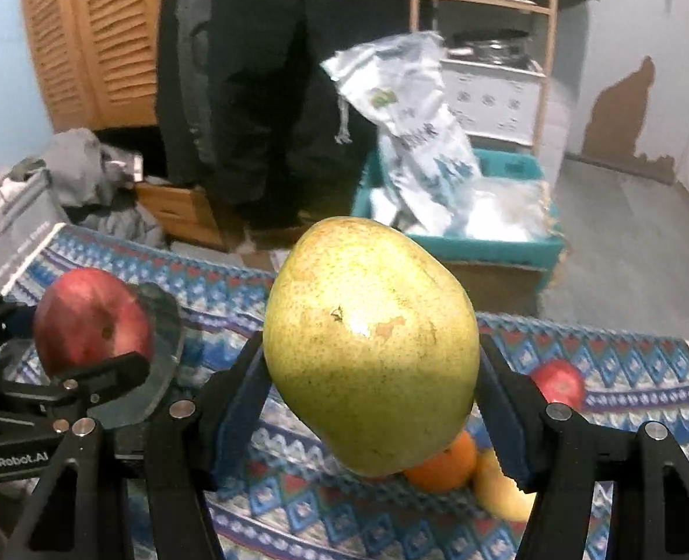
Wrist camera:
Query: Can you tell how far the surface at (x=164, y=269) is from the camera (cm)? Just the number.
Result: 49.3
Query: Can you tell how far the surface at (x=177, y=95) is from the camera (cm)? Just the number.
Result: 61.0
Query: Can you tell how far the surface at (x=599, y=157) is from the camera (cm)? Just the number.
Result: 129.8
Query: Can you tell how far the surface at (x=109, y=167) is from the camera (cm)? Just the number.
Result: 83.3
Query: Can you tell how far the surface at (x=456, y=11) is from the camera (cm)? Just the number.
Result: 72.8
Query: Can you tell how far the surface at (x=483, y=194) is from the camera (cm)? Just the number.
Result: 54.4
